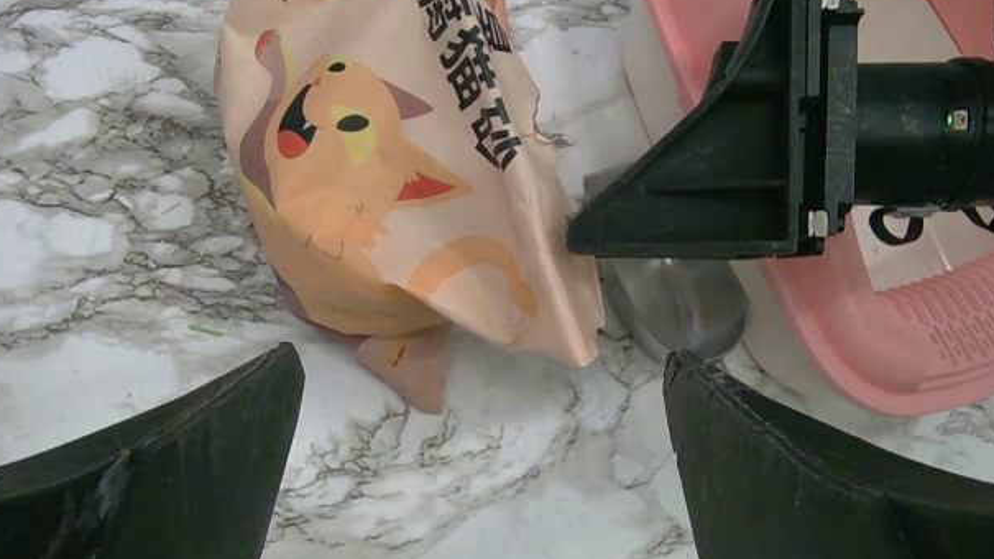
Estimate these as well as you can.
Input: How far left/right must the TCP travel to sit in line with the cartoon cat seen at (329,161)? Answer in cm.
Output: 7.0 centimeters left
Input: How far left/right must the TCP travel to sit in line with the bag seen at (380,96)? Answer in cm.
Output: 4.8 centimeters left
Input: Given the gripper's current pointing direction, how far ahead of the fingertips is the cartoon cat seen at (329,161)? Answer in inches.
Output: approximately 5.4 inches
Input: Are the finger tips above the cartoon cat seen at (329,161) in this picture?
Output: no
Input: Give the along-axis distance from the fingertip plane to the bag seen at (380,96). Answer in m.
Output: approximately 0.157 meters
